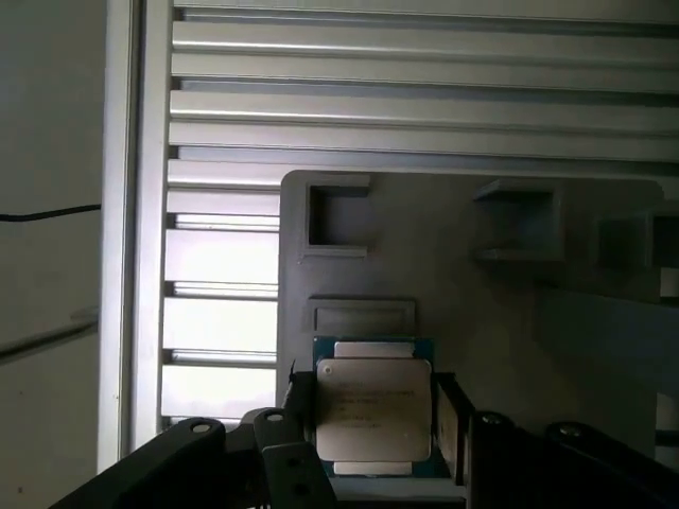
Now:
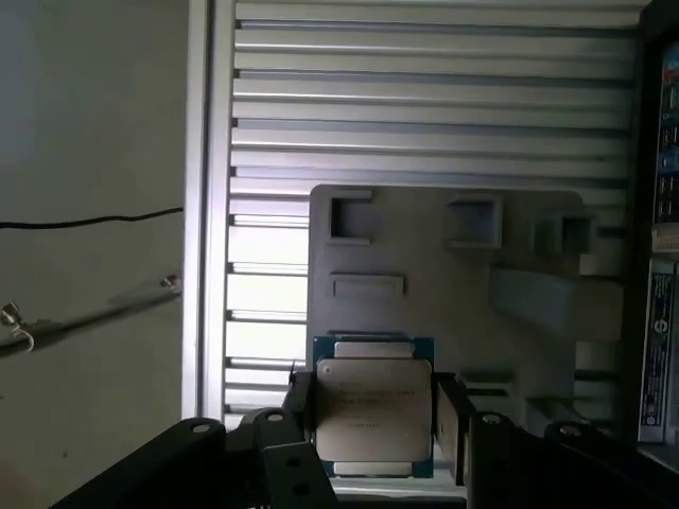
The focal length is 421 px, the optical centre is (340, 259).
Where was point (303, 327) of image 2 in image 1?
[272, 371]
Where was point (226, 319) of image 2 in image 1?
[163, 362]
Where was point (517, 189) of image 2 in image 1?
[573, 177]
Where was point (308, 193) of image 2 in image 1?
[278, 183]
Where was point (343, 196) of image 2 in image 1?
[329, 185]
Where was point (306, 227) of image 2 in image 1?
[275, 231]
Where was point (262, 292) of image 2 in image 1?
[214, 323]
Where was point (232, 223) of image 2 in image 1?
[172, 225]
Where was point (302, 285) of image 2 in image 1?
[271, 313]
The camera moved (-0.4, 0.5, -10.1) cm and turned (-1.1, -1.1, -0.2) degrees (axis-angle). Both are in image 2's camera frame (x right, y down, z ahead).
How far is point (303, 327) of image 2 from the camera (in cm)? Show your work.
Match in image 1: (272, 371)
Lens distortion: small
Without the rotation = (272, 371) rotated by (1.1, 1.1, 0.2) degrees = (280, 362)
Shift in y = 362 - 327 = 35 px
Pixels from centre = 362 - 259 = 103 px
Depth = (focal length × move down - pixels from centre × move ahead) / shift = (421 × 0.5 - 103 × (-10.1)) / 35 = (210.5 - (-1040.3)) / 35 = 1250.8 / 35 = 35.7 cm
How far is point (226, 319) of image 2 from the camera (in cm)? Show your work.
Match in image 1: (163, 362)
Lens distortion: small
Without the rotation = (163, 362) rotated by (1.1, 1.1, 0.2) degrees = (173, 352)
Shift in x = 173 - 226 = -53 px
Pixels from centre = 173 - 340 = -167 px
Depth = (focal length × move right - pixels from centre × move ahead) / shift = (421 × (-0.4) - (-167) × (-10.1)) / (-53) = (-168.4 - 1686.7) / (-53) = -1855.1 / (-53) = 35.0 cm
